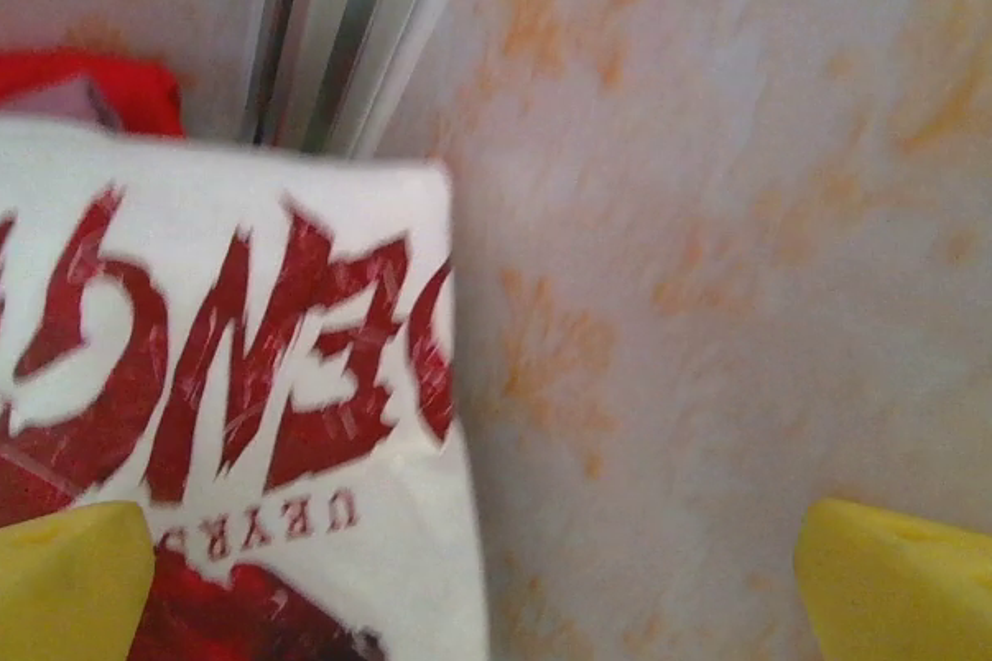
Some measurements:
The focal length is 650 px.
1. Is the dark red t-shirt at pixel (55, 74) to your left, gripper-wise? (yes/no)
Yes.
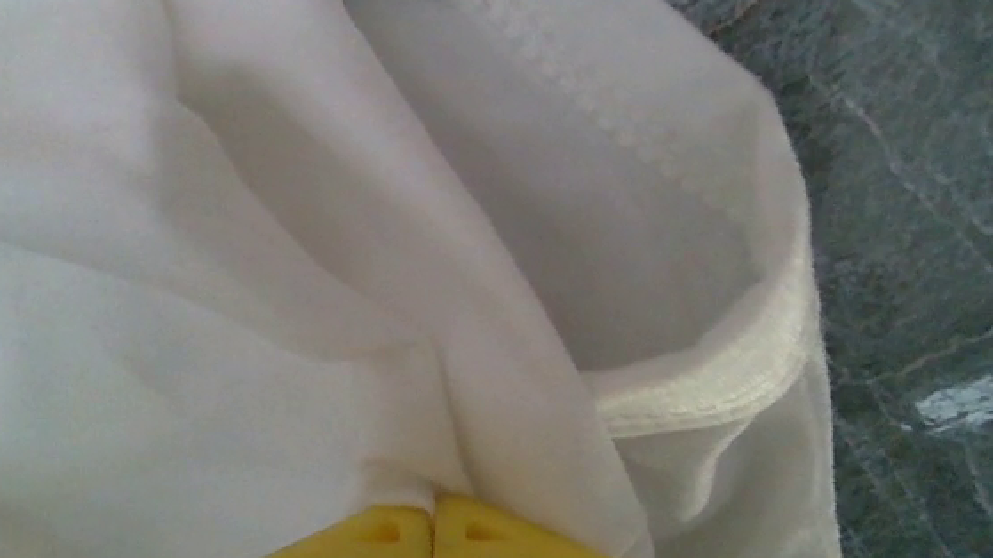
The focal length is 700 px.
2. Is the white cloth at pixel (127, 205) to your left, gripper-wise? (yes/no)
Yes.
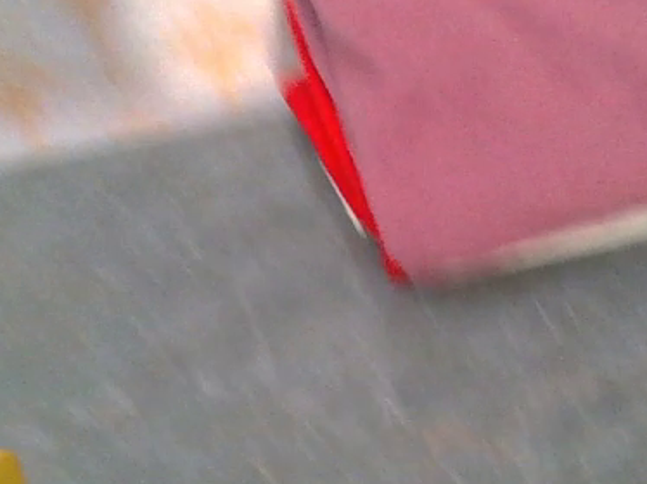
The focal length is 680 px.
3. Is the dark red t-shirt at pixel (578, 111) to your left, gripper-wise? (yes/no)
No.
